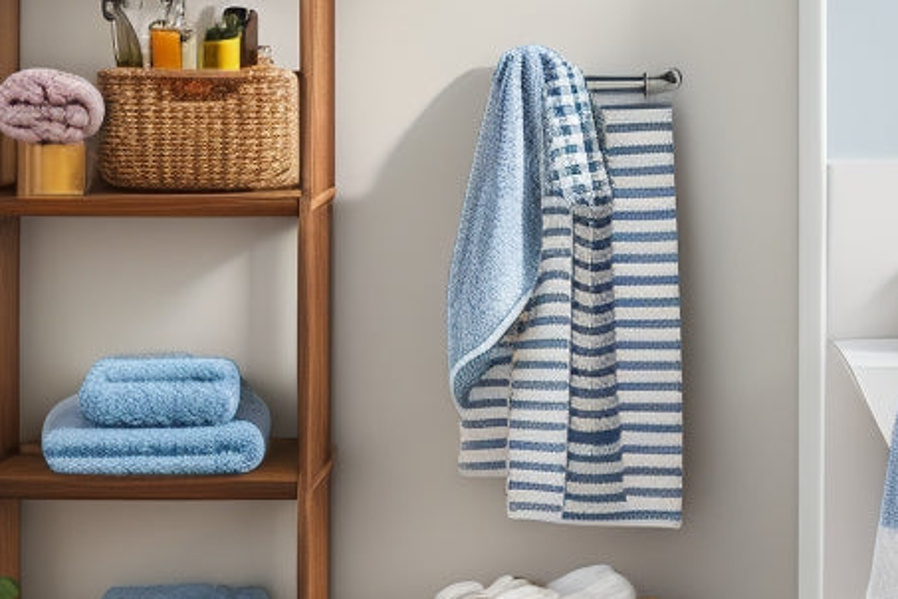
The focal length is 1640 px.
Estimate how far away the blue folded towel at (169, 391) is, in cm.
253.1
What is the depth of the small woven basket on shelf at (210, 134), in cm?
252.7
